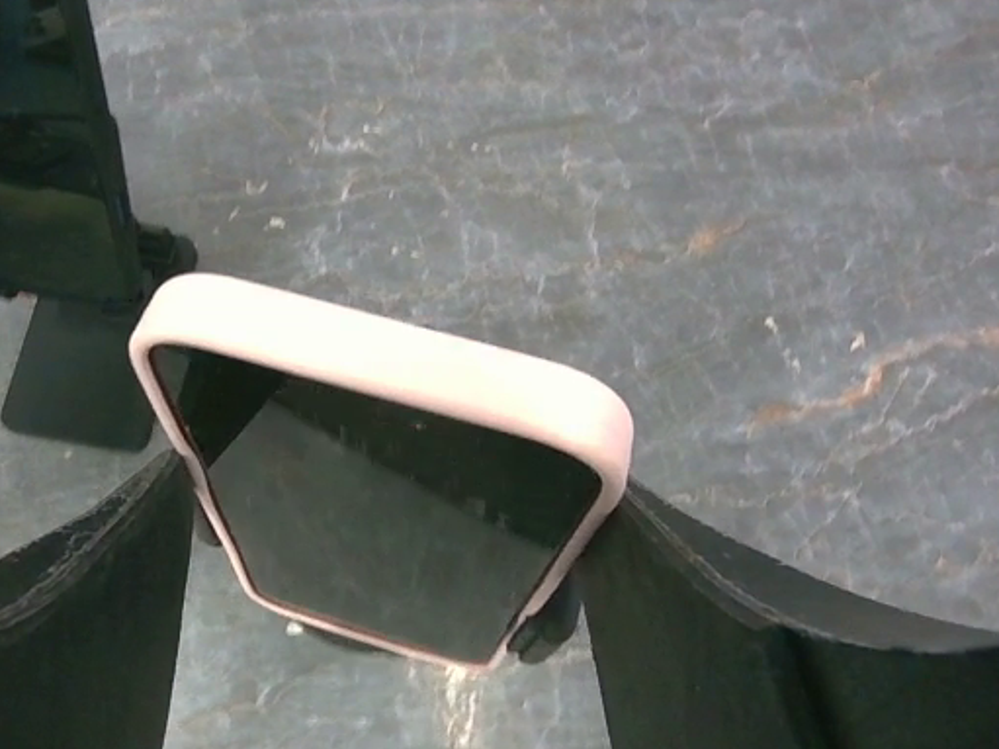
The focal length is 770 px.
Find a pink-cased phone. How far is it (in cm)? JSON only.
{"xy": [534, 399], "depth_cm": 10.7}
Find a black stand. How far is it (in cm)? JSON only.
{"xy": [75, 392], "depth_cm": 36.6}
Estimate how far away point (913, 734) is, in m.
0.053
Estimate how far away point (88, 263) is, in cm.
29.9
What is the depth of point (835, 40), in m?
0.458
